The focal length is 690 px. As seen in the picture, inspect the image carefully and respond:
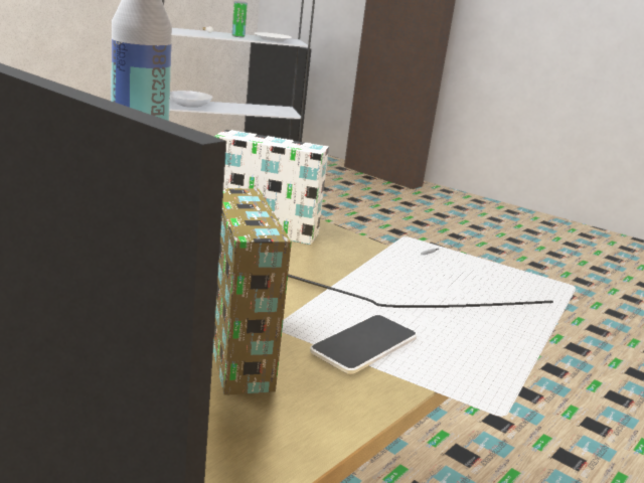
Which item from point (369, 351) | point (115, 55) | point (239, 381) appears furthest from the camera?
point (369, 351)

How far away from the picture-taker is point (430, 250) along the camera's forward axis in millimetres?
1301

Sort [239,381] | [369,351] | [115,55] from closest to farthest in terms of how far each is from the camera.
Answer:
[115,55], [239,381], [369,351]

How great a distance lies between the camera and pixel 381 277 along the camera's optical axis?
46.43 inches

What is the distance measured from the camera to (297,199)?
4.109 feet

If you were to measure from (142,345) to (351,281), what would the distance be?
0.668m

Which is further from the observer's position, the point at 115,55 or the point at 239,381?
the point at 239,381

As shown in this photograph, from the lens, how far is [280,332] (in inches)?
31.52

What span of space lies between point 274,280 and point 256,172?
51.4 cm

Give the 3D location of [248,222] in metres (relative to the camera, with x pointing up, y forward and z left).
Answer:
(0.021, 0.797, 0.085)

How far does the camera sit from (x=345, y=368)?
2.903 ft

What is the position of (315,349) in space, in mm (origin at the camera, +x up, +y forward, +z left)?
(-143, 917, 9)

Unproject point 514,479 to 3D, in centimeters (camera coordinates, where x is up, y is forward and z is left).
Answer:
(-61.5, 179.7, -49.8)

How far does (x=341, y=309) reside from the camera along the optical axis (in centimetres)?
105.2

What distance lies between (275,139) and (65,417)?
757 millimetres

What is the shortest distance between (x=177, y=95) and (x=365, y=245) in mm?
1808

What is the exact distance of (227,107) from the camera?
9.457 feet

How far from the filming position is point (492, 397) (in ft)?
2.869

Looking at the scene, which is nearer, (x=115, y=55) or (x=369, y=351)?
(x=115, y=55)

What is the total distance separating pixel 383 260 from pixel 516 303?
0.806ft

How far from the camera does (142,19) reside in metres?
0.624

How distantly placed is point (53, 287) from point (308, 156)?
702mm
